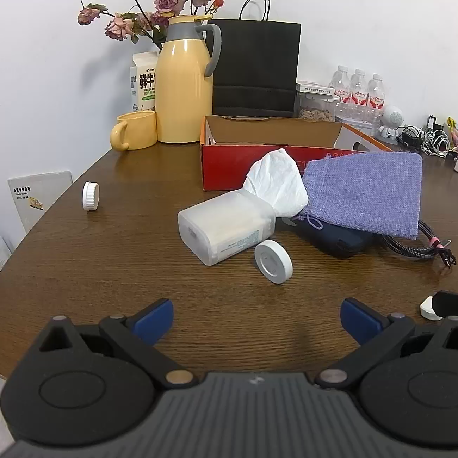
distance from the translucent plastic box @ 218,228 to the white bottle cap @ 273,261? Tell me briefly.
Answer: Roughly 6 cm.
Depth check: which is nearer the camera, the red cardboard box @ 240,134 or the white bottle cap @ 273,261? Tell me briefly.
Answer: The white bottle cap, by the look of it.
Say the depth of the translucent plastic box @ 218,228. Tell me briefly.
Answer: Depth: 25 cm.
